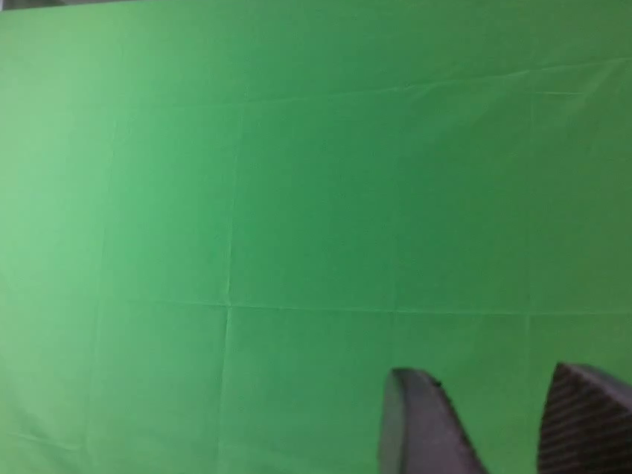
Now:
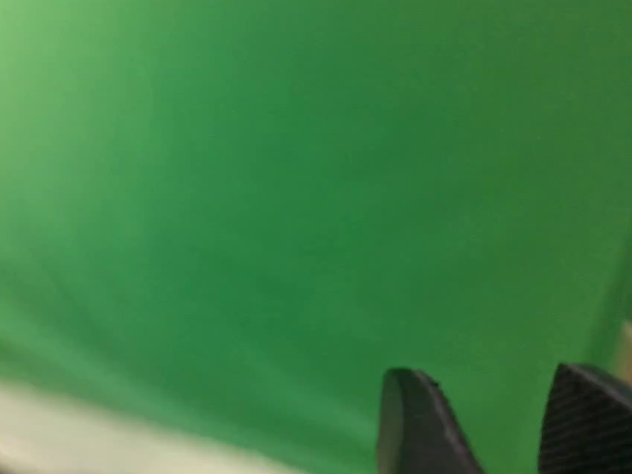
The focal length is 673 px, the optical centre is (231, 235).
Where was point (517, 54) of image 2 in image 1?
[606, 275]
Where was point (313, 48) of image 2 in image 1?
[403, 283]
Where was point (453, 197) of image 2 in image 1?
hidden
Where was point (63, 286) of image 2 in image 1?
out of view
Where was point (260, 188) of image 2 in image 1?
[368, 418]
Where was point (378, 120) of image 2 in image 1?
[477, 346]
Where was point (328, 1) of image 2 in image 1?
[412, 240]
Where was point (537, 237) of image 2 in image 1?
out of view
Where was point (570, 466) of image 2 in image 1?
on the gripper
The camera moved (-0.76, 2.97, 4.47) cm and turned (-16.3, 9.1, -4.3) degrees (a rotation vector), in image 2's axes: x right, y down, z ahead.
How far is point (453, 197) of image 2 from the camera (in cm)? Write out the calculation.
In image 1: hidden, so can't triangulate
Estimated depth ≈ 52.6 cm
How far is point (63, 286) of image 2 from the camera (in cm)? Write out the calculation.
In image 1: out of view, so can't triangulate
Estimated depth ≈ 59.9 cm
